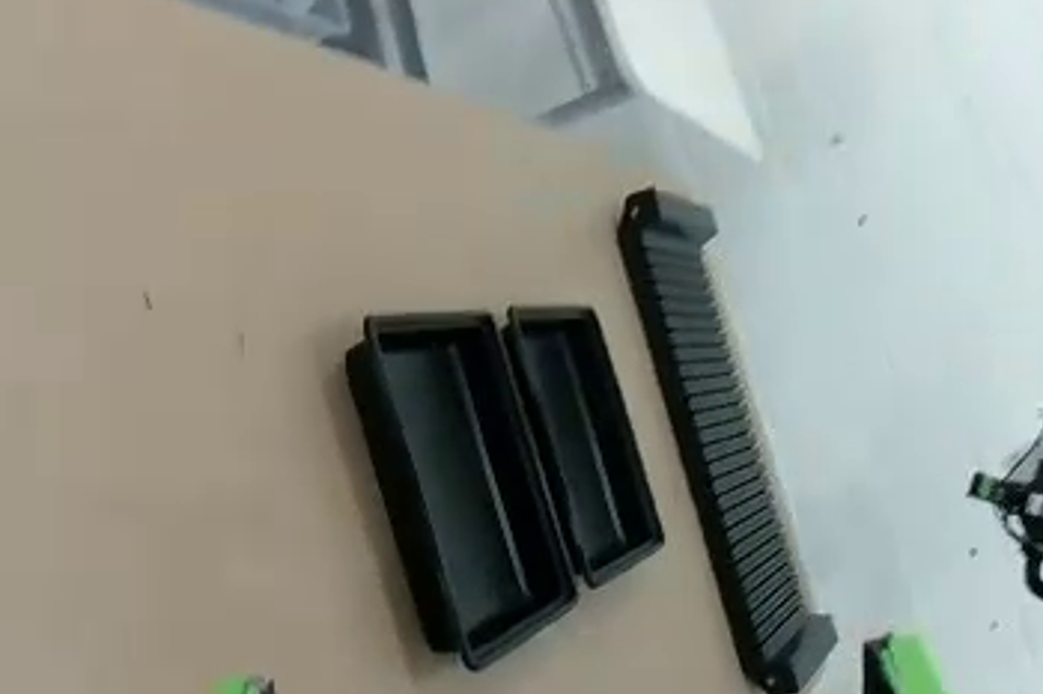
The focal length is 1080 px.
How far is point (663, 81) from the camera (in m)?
1.37
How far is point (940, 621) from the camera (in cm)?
203.1
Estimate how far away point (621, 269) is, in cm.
97.6
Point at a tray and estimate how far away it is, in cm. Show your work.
Pixel: (445, 424)
Opposite edges: (411, 317), (512, 647)
Span in the image = √((512 − 411)² + (647 − 317)²) = 345 px
Physical span ≈ 18.9 cm
Distance = focal length × physical span ÷ span in the image = 1080 × 18.9 ÷ 345 = 59.2 cm
